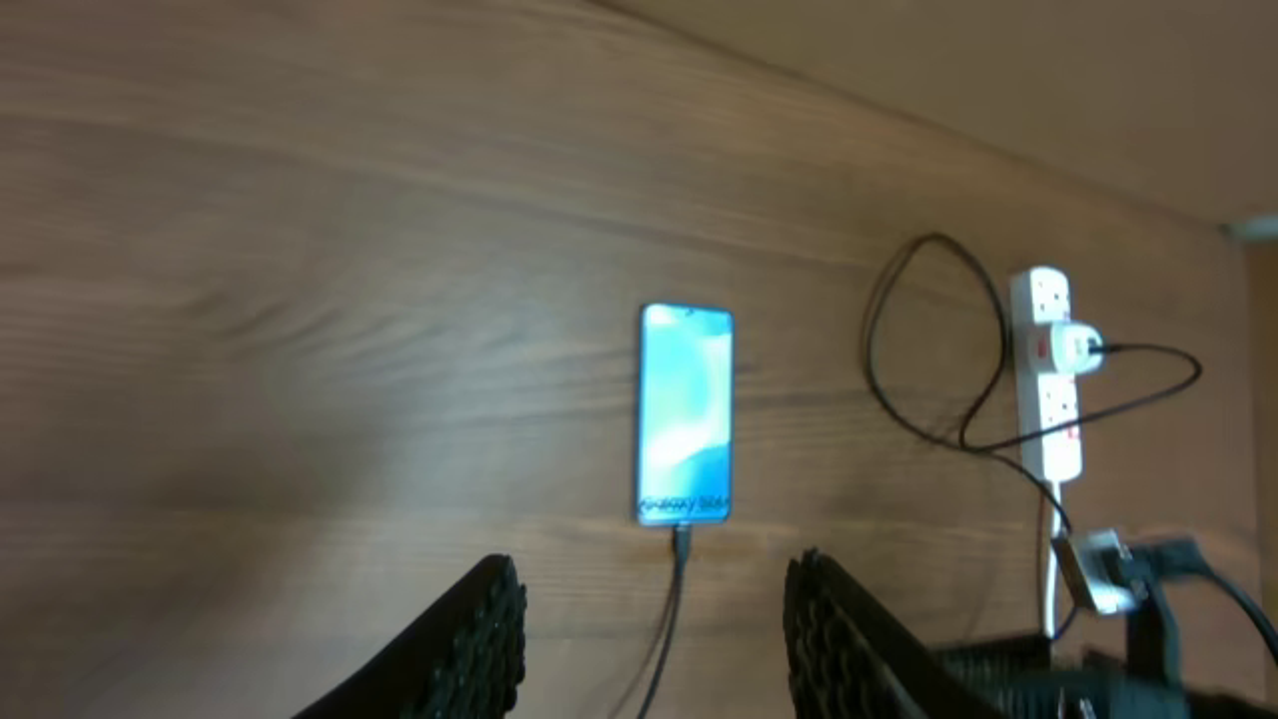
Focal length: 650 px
**From end to end, how long is the phone, in mm? Digits only.**
156

**I'm trying to tell which is farther from the camera, the phone or the socket at column 1041, row 286.**
socket

